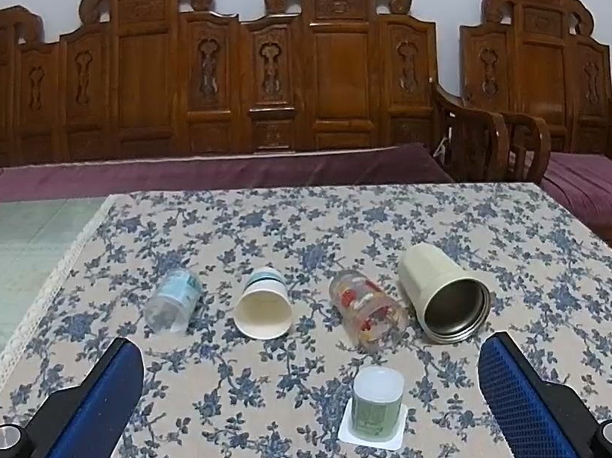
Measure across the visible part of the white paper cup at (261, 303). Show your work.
True size ≈ 6.3 cm
Edge pixels: (237, 303), (290, 303)
Size in the image = 290 - 237 = 53 px
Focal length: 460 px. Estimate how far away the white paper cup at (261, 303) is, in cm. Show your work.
Depth = focal length × true size / size in the image = 460 × 6.3 / 53 = 54.7 cm
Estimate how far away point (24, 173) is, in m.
1.44
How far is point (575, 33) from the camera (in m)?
1.54
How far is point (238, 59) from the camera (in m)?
1.53
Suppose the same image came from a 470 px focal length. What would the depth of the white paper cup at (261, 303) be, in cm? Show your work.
Depth = focal length × true size / size in the image = 470 × 6.3 / 53 = 55.9 cm
